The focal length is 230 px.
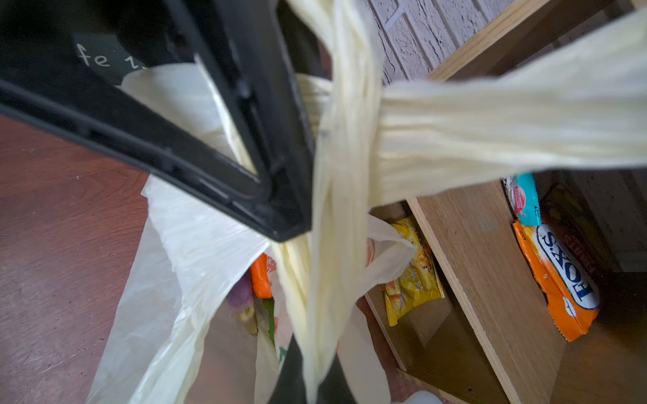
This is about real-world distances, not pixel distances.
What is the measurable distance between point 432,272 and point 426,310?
2.46 inches

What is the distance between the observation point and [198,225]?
0.090 metres

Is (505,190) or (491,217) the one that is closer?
(491,217)

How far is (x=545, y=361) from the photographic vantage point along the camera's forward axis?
0.783 ft

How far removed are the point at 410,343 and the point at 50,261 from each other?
0.461 m

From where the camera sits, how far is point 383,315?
34.1 centimetres

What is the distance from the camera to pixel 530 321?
245 millimetres

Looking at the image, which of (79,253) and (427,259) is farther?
(427,259)

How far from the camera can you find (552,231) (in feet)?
0.906

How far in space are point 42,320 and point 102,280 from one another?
0.166 ft

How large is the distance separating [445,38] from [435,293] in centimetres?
40.2

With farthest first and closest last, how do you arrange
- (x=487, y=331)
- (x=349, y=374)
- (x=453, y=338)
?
(x=453, y=338), (x=487, y=331), (x=349, y=374)

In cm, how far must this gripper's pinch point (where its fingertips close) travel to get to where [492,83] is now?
9.5

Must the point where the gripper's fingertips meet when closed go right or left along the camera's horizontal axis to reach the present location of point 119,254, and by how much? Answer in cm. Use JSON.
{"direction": "left", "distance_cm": 21.0}

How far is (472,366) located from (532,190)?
22.0 cm

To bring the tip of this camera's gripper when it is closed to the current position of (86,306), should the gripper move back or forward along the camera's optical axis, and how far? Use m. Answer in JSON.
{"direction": "forward", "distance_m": 0.136}

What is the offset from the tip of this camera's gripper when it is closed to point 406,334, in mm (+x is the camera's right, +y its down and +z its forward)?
(152, 150, 259)

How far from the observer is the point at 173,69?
0.072 meters

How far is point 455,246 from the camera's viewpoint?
22.3cm

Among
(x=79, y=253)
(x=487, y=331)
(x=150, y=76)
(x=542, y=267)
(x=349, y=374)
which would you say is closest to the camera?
(x=150, y=76)

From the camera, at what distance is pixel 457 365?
0.307 metres

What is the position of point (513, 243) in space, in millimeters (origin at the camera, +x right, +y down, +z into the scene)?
(243, 53, 271)

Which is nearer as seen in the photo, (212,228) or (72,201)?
(212,228)

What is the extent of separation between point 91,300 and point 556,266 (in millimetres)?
511

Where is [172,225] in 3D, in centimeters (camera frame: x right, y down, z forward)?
(-5.5, 1.1, 9.1)

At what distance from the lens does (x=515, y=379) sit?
0.692ft

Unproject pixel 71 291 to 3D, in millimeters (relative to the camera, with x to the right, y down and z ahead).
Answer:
(-240, 89, 228)
